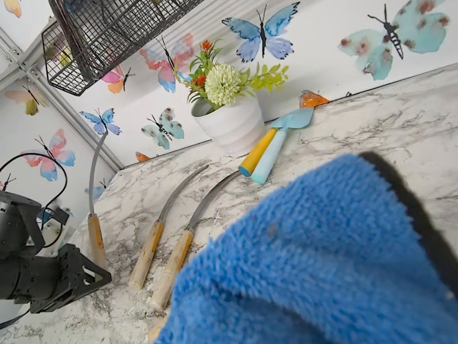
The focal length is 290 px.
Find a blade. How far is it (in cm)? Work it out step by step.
Location: (162, 215)
Endpoints: (158, 218), (200, 167)
Size in the image = √((200 - 158)² + (218 - 167)²) = 66 px
Real size ≈ 13.8 cm
Distance from the camera = focal length × real size / size in the image = 290 × 13.8 / 66 = 60.6 cm
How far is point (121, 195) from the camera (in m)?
0.797
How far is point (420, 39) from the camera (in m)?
0.435
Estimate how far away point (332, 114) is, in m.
0.502
